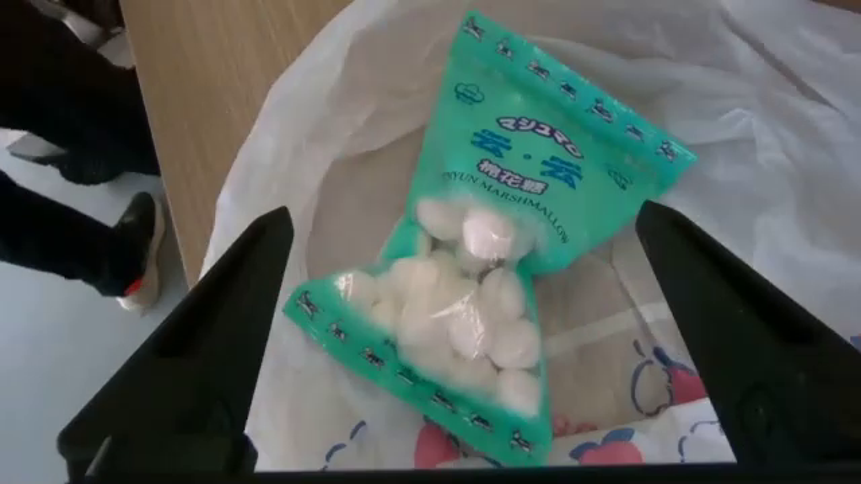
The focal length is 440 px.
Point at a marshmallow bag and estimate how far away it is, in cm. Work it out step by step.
Position in the image: (545, 162)
Edge pixels: (404, 399), (598, 89)
Size in the image = √((598 - 404)² + (399 - 89)²) = 366 px
Real size ≈ 16.9 cm
Depth = focal length × real size / size in the image = 440 × 16.9 / 366 = 20.3 cm
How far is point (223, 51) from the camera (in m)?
0.321
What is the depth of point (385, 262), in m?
0.221
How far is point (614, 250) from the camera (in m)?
0.228
